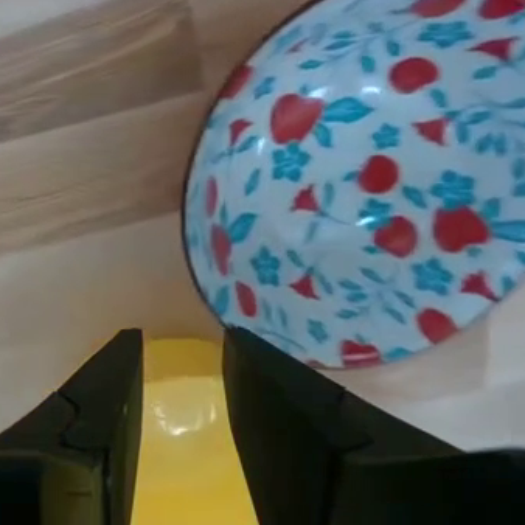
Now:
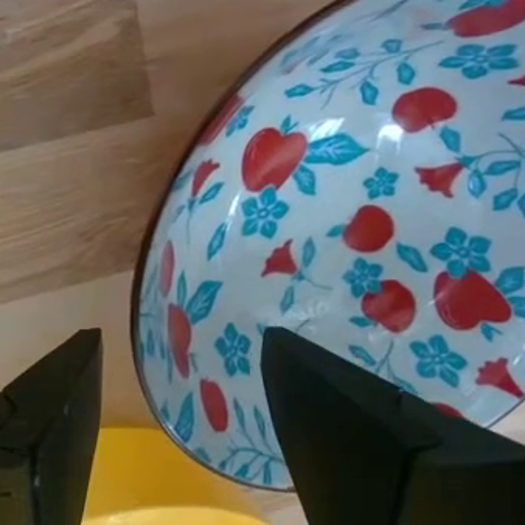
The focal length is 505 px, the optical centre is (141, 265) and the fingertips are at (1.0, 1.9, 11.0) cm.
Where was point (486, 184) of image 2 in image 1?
[470, 132]
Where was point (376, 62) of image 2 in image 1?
[368, 40]
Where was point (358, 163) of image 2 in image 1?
[366, 121]
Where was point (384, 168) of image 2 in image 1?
[387, 124]
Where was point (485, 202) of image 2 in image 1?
[470, 147]
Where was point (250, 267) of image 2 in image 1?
[281, 204]
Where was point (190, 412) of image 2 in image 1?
[227, 299]
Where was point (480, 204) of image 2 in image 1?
[467, 149]
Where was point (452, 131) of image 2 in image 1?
[438, 91]
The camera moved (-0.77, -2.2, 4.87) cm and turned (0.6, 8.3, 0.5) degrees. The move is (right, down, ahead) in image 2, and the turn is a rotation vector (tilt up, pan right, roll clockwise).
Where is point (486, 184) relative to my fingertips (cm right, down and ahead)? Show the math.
In image 1: (470, 132)
Lens distortion: small
Without the rotation = (470, 132) rotated by (-0.6, -8.3, -0.5) degrees = (372, 145)
Parallax in x = 372 - 486 = -114 px
Pixels from centre = 372 - 141 = 231 px
Depth = (focal length · move right - pixels from centre · move ahead) / parallax = (505 · (-0.77) - 231 · 4.87) / (-114) = (-388.85 - 1124.97) / (-114) = -1513.82 / (-114) = 13.3 cm
Right of the camera ≈ 9.3 cm
Down from the camera ≈ -2.2 cm
From the fingertips = (right, down, depth) - fingertips = (9.3, -2.2, 13.3) - (1.0, 1.9, 11.0) = (8.3, -4.1, 2.3) cm
Between the fingers? no
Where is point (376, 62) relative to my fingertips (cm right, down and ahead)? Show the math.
In image 1: (368, 40)
Lens distortion: small
Without the rotation = (368, 40) rotated by (-0.6, -8.3, -0.5) degrees = (282, 56)
Parallax in x = 282 - 376 = -94 px
Pixels from centre = 282 - 141 = 141 px
Depth = (focal length · move right - pixels from centre · move ahead) / parallax = (505 · (-0.77) - 141 · 4.87) / (-94) = (-388.85 - 686.67) / (-94) = -1075.52 / (-94) = 11.4 cm
Right of the camera = (x - centre x) · depth / focal length = (376 - 141) · 11.4 / 505 = 5.3 cm
Down from the camera = (y - centre y) · depth / focal length = (62 - 265) · 11.4 / 505 = -4.6 cm
From the fingertips = (right, down, depth) - fingertips = (5.3, -4.6, 11.4) - (1.0, 1.9, 11.0) = (4.3, -6.5, 0.4) cm
Between the fingers? no
